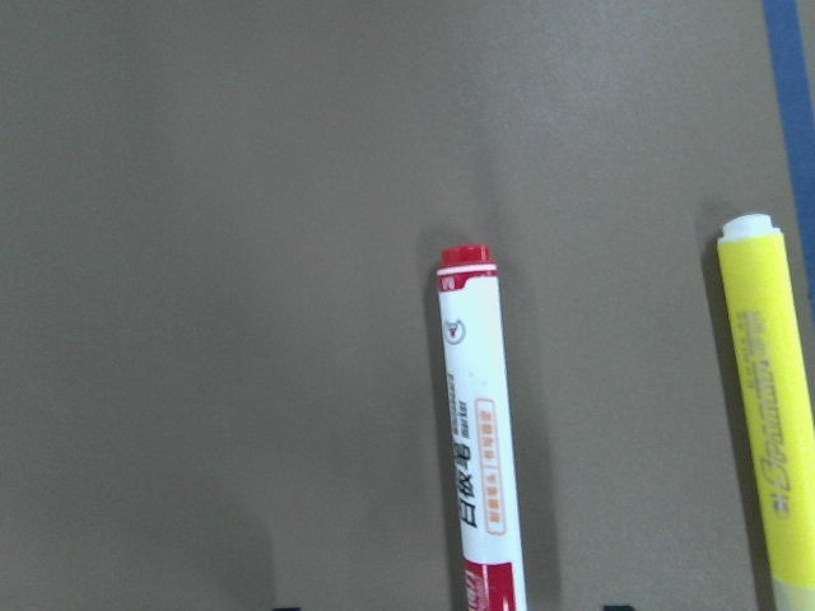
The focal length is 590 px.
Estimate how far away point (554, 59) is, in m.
0.167
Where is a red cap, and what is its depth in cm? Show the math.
Pixel: (467, 253)
Opposite edges: (442, 257), (491, 252)
Apparent size = √((491 - 442)² + (257 - 252)²) = 49 px
Real size ≈ 1.3 cm
Distance from the camera = focal length × real size / apparent size = 590 × 1.3 / 49 = 15.7 cm
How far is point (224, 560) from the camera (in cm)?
16.4
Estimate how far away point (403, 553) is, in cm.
16.5
